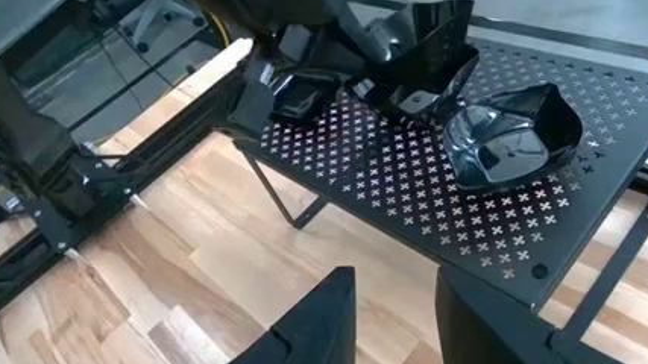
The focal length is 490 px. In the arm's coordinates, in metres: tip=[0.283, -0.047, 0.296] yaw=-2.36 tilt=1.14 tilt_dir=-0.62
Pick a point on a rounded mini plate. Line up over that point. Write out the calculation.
Rounded mini plate: at (513, 132)
Where the gripper would land: below the picture
Error right in the picture: about 0.047 m
Error up in the picture: about 0.194 m
Picture right, in the arm's axes = (cos(yaw), sin(yaw)) = (cos(-2.36), sin(-2.36)) = (-0.710, -0.704)
Picture up, in the arm's axes = (-sin(yaw), cos(yaw)) = (0.704, -0.710)
Move = error right * picture right + error up * picture up = 0.047 * (-0.710, -0.704) + 0.194 * (0.704, -0.710) = (0.103, -0.171) m
New position = tip + move = (0.283, -0.047) + (0.103, -0.171) = (0.386, -0.218) m
Distance to move = sqrt(0.103^2 + (-0.171)^2) = 0.200 m
Already lined up (within 0.02 m)? 0.200 >= 0.02, so no
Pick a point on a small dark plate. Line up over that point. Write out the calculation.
Small dark plate: at (301, 91)
Where the gripper would land: below the picture
Error right in the picture: about -0.116 m
Error up in the picture: about 0.320 m
Picture right, in the arm's axes = (cos(yaw), sin(yaw)) = (cos(-2.36), sin(-2.36)) = (-0.710, -0.704)
Picture up, in the arm's axes = (-sin(yaw), cos(yaw)) = (0.704, -0.710)
Move = error right * picture right + error up * picture up = -0.116 * (-0.710, -0.704) + 0.320 * (0.704, -0.710) = (0.308, -0.146) m
New position = tip + move = (0.283, -0.047) + (0.308, -0.146) = (0.591, -0.193) m
Distance to move = sqrt(0.308^2 + (-0.146)^2) = 0.341 m
Already lined up (within 0.02 m)? 0.341 >= 0.02, so no
